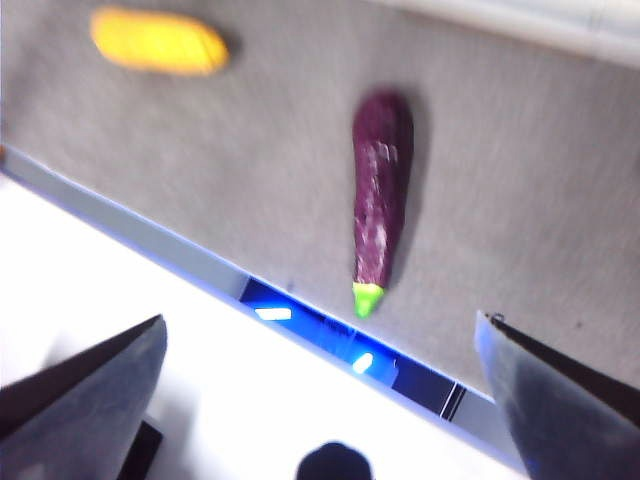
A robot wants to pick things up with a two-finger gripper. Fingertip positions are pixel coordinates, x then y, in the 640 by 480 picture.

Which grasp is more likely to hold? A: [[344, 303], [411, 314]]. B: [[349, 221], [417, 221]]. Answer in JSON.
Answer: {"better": "B", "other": "slips"}

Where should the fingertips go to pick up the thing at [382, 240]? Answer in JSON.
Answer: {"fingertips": [[347, 208], [423, 206]]}

